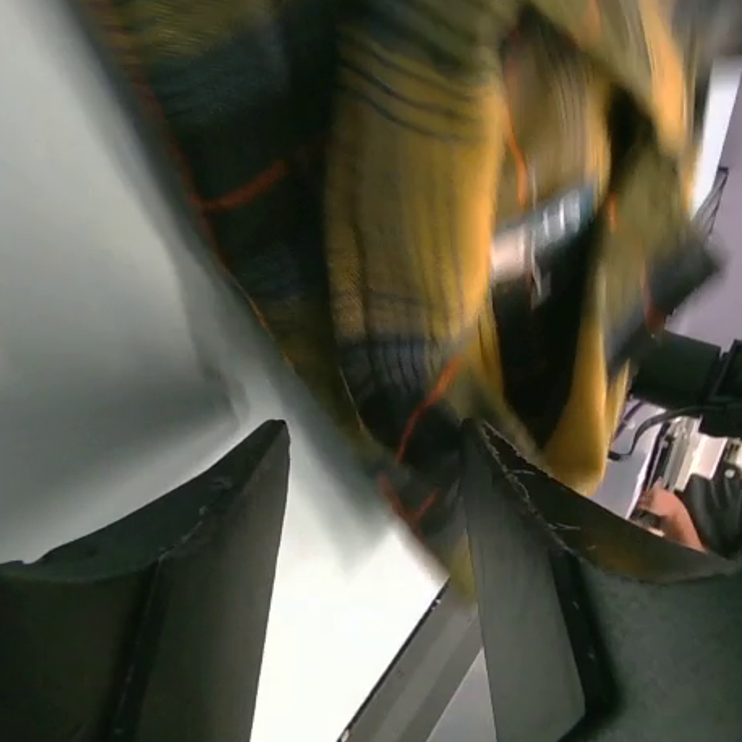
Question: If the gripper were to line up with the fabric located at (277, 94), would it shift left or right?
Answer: Left for the fabric located at (277, 94).

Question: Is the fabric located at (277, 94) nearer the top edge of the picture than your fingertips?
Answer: Yes.

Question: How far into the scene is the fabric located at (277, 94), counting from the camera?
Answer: Its depth is about 0.108 m.

